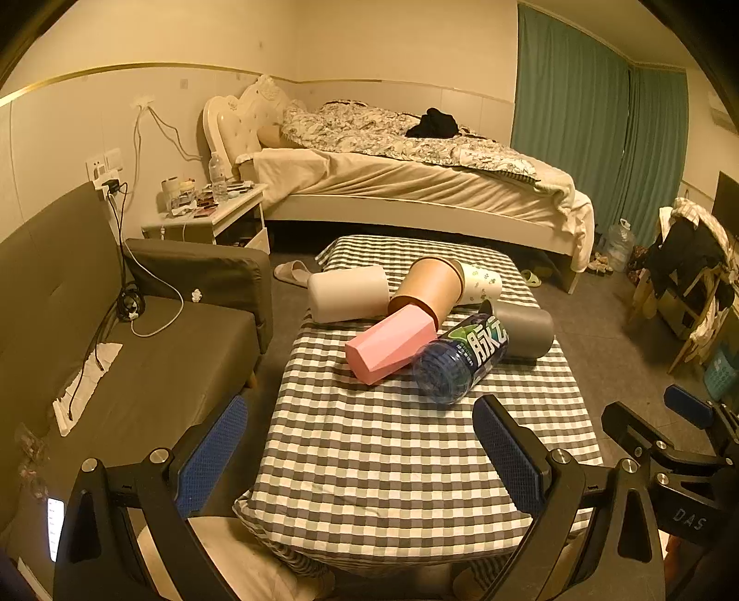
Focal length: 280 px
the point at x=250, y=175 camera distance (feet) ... 4.1
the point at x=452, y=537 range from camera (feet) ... 0.6
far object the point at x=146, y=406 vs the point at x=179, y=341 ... point at x=179, y=341
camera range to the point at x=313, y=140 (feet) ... 4.3
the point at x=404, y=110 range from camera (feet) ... 6.9
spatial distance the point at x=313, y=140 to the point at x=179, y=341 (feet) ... 4.1
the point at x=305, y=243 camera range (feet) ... 5.5
